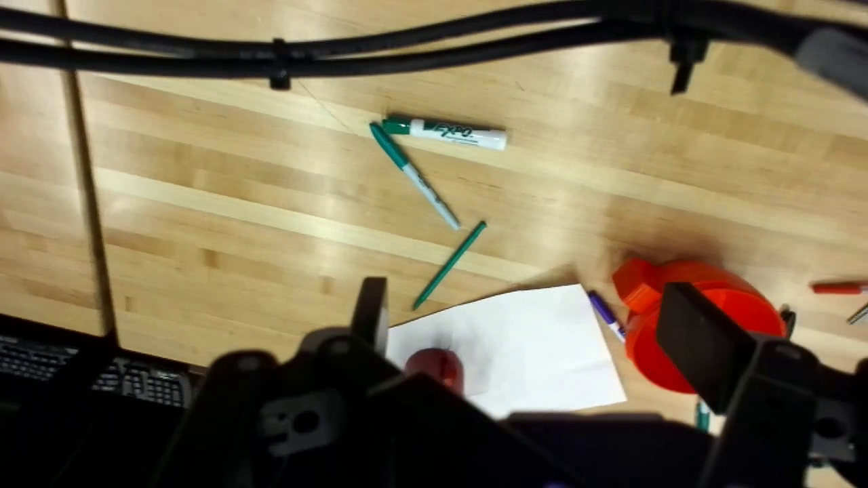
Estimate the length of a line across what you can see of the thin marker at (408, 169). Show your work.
True span ≈ 14.2 cm
Edge pixels: (370, 123), (457, 229)
Span in the image = √((457 − 370)² + (229 − 123)²) = 137 px
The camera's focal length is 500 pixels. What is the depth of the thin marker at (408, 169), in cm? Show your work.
Distance from the camera = focal length × true span / span in the image = 500 × 14.2 / 137 = 51.8 cm
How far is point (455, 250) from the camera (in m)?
0.557
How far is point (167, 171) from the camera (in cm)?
54.0
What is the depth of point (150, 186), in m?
0.552
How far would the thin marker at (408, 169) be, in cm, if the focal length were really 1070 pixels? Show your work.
Distance from the camera = focal length × true span / span in the image = 1070 × 14.2 / 137 = 110.9 cm
